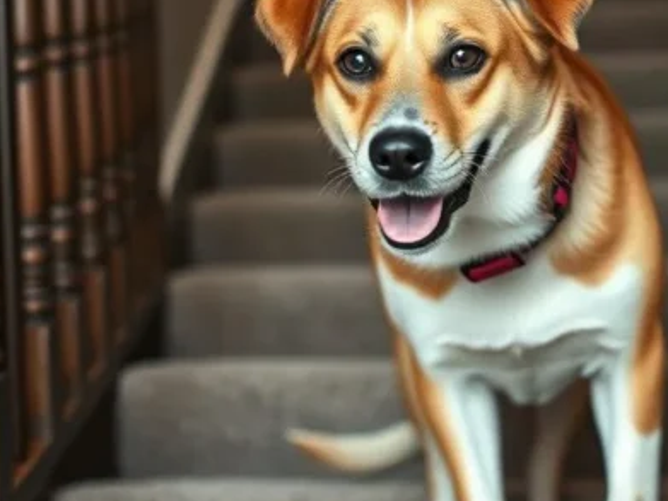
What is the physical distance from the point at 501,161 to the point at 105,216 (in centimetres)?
75

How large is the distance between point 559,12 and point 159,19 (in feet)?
4.09

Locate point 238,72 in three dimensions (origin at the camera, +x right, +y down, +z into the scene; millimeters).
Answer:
(-205, -380, 3044)

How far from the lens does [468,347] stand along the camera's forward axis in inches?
58.5

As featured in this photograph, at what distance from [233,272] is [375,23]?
971mm

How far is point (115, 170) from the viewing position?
2.02 meters

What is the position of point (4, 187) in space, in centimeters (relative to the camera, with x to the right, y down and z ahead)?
(-36, -7, 156)

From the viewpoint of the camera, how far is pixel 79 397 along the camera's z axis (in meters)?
1.83

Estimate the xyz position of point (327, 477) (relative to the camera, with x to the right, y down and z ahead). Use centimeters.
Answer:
(-1, 32, 201)

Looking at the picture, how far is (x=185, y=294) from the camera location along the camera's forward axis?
2268 mm

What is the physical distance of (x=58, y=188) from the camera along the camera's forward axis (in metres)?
1.77

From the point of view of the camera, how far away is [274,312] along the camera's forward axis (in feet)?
7.39

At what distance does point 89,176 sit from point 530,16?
0.72 m

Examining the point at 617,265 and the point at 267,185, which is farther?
the point at 267,185

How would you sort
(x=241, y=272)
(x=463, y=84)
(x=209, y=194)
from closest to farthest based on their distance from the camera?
(x=463, y=84), (x=241, y=272), (x=209, y=194)

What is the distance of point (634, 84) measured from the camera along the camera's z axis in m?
2.86

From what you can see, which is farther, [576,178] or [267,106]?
[267,106]

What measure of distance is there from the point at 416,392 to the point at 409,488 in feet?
0.72

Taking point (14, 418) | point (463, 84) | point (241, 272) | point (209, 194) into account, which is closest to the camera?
point (463, 84)

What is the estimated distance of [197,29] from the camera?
2.85 metres

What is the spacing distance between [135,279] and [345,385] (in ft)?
1.23

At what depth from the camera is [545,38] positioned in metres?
1.43

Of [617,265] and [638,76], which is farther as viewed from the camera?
[638,76]
